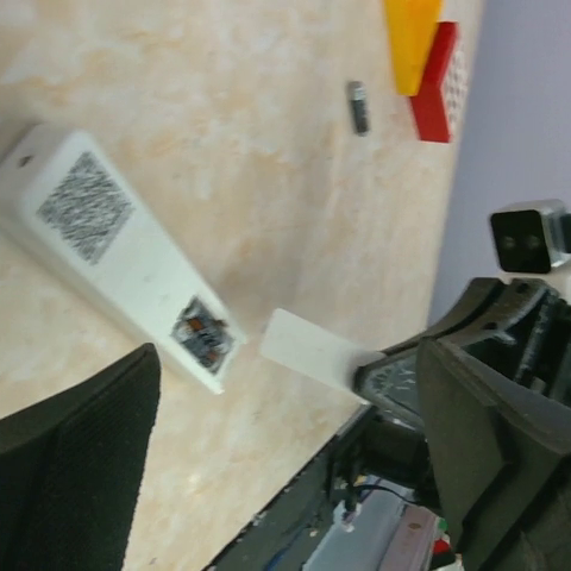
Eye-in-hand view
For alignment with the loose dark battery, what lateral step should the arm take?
right 0.045 m

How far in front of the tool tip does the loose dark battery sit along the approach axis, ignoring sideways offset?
0.254 m

